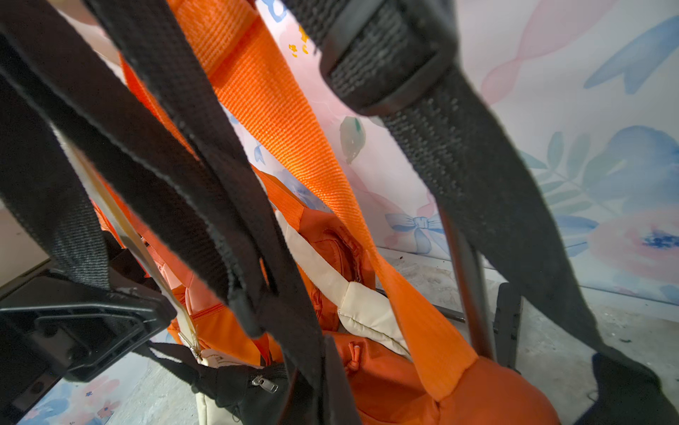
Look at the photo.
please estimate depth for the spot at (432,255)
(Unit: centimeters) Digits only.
47.4
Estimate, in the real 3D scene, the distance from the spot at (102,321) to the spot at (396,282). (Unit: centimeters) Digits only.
17.8
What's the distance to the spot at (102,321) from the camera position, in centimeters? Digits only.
14.6
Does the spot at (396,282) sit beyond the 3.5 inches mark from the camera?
yes
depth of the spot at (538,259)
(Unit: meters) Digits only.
0.087
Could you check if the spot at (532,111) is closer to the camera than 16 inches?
yes
